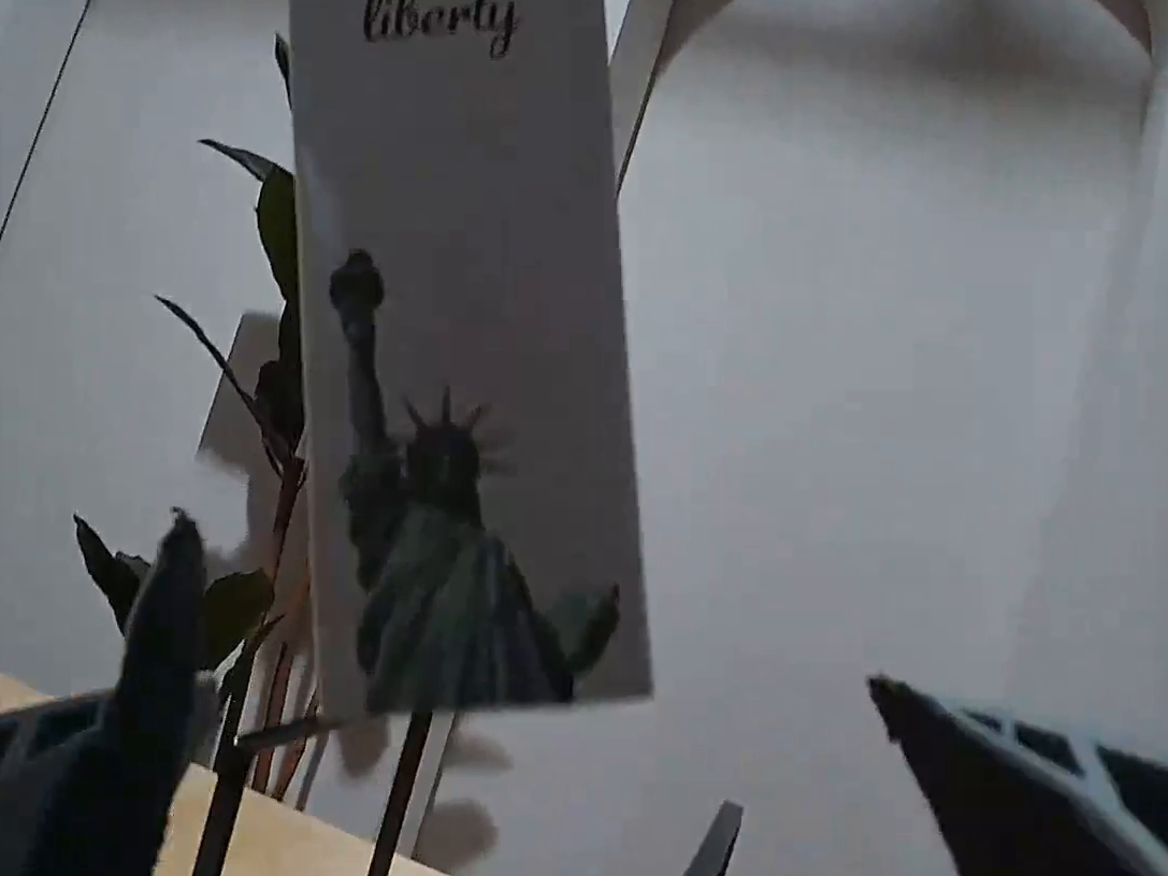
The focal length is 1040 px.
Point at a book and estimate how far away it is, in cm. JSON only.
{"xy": [460, 77], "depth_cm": 13.1}
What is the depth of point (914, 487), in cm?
154.6
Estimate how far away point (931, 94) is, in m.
1.648
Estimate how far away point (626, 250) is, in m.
1.752
